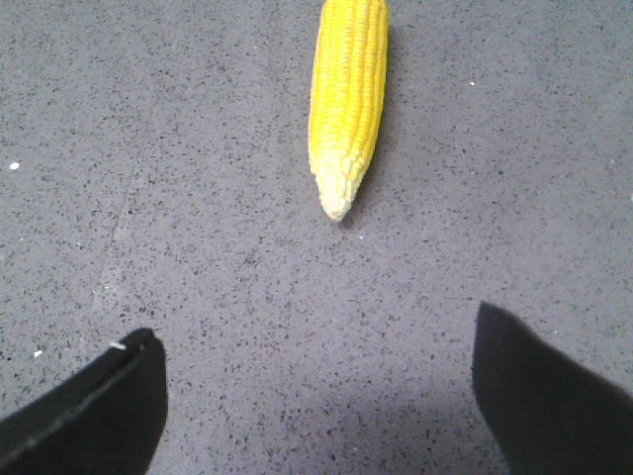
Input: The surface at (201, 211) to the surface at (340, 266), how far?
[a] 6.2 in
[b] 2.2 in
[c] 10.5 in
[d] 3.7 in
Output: [d] 3.7 in
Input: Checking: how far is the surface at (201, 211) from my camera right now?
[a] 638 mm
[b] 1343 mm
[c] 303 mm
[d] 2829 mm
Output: [c] 303 mm
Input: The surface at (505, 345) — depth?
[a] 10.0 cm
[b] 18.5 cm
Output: [a] 10.0 cm
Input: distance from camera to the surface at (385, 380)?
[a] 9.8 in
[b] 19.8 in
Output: [a] 9.8 in
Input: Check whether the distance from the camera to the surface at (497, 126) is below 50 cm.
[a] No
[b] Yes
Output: [b] Yes
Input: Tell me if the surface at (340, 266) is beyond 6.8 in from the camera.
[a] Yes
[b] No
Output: [a] Yes
